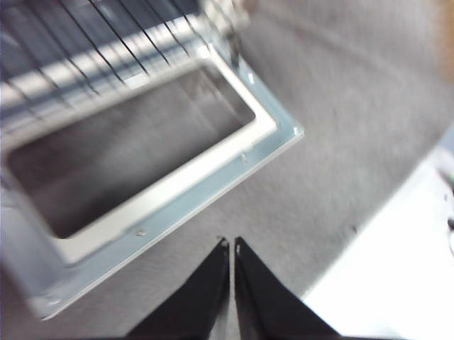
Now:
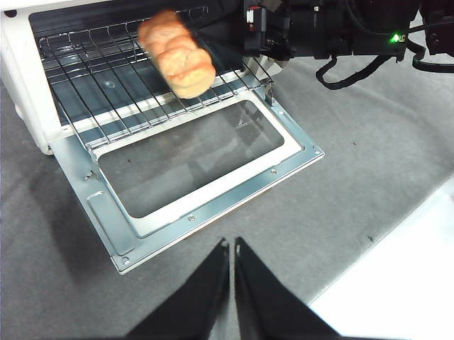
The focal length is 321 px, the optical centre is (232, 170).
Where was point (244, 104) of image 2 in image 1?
[202, 64]
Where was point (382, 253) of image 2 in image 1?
[366, 243]
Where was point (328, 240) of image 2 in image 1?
[307, 235]
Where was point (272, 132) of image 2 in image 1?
[240, 104]
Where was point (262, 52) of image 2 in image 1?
out of view
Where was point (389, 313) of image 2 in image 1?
[374, 313]
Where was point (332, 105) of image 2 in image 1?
[309, 64]
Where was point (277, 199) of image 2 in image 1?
[249, 189]
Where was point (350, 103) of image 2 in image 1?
[329, 62]
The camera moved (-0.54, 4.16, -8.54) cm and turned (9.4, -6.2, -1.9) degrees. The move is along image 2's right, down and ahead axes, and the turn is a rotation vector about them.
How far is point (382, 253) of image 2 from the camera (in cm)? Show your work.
In image 1: (366, 243)
Lens distortion: small
With the camera's turn undone = (366, 243) rotated by (-9.4, 6.2, 1.9) degrees = (414, 313)
Shift in y = 313 - 253 = 60 px
Pixels from centre = 313 - 170 = 143 px
Depth = (focal length * move down - pixels from centre * move ahead) / shift = (321 * 4.16 - 143 * (-8.54)) / 60 = (1335.36 - (-1221.22)) / 60 = 2556.58 / 60 = 42.6 cm
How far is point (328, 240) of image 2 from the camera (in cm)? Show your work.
In image 1: (307, 235)
Lens distortion: small
With the camera's turn undone = (307, 235) rotated by (-9.4, 6.2, 1.9) degrees = (346, 299)
Shift in y = 299 - 240 = 59 px
Pixels from centre = 299 - 170 = 129 px
Depth = (focal length * move down - pixels from centre * move ahead) / shift = (321 * 4.16 - 129 * (-8.54)) / 59 = (1335.36 - (-1101.66)) / 59 = 2437.02 / 59 = 41.3 cm
